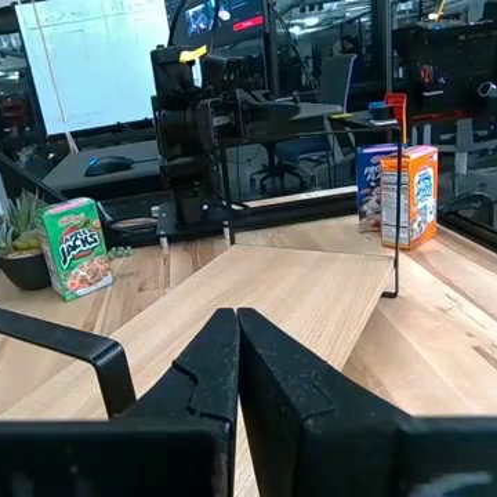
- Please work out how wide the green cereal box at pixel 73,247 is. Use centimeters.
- Around 7.9 cm across.
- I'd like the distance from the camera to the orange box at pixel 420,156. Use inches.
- The camera is 22.1 in from the orange box at pixel 420,156.
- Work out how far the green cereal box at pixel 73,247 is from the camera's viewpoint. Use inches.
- The camera is 23.4 in from the green cereal box at pixel 73,247.
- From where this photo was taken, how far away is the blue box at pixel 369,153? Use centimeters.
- I'd say 64.0 cm.
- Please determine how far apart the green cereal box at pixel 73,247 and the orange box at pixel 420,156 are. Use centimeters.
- 46.0 cm or so.
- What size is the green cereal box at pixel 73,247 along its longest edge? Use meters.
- It comes to about 0.129 m.
